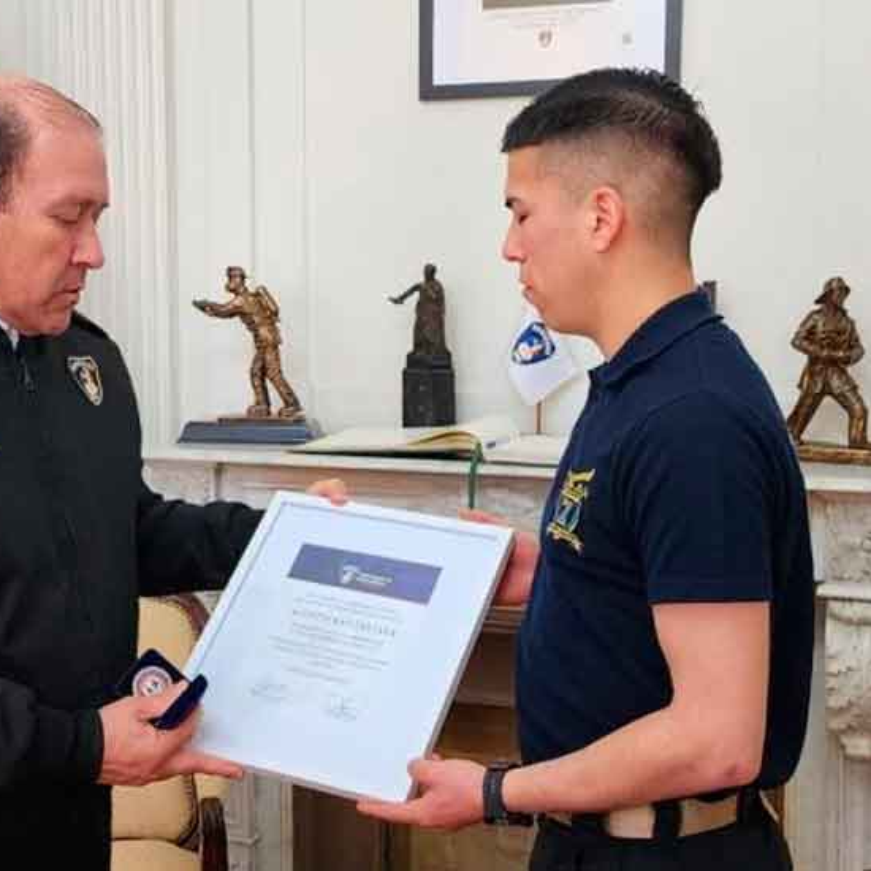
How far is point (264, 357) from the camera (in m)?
3.137
